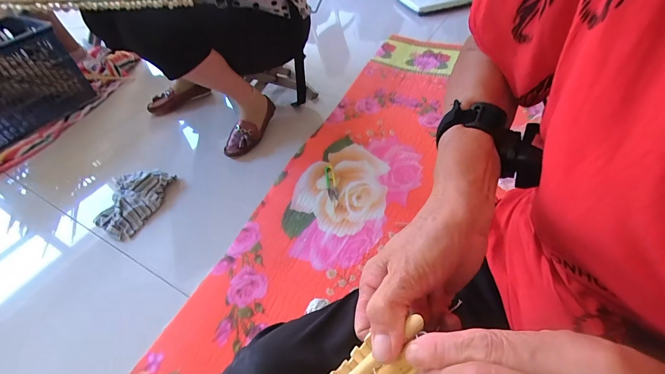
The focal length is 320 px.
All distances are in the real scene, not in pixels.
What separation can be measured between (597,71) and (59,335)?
0.985 meters

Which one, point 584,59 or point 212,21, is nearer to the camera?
point 584,59

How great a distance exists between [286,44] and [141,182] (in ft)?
1.774

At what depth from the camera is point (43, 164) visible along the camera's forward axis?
1084 mm

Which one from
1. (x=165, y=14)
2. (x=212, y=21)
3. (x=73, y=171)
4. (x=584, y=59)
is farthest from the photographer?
(x=73, y=171)

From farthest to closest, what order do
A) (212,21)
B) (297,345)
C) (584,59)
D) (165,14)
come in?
(212,21), (165,14), (297,345), (584,59)

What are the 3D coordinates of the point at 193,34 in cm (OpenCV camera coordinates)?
(-30.6, -33.6, 70.1)

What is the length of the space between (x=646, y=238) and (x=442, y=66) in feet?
3.610

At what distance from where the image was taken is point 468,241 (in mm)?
224

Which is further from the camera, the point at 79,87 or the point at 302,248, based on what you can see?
the point at 79,87

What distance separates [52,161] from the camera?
1.096 m

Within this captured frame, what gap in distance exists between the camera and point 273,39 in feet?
2.813

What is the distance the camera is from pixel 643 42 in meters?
0.167

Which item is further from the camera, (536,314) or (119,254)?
(119,254)

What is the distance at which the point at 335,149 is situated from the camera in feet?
2.966

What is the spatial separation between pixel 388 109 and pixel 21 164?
47.19 inches

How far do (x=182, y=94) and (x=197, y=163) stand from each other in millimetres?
288

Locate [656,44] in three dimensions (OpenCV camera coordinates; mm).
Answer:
(166, -73, 163)

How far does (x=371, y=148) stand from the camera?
91.6 cm

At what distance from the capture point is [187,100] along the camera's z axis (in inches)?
44.95

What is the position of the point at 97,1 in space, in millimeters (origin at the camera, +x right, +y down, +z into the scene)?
(-431, -341, 585)

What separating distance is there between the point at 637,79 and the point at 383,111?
84.9 cm

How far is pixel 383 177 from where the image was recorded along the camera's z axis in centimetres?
82.3
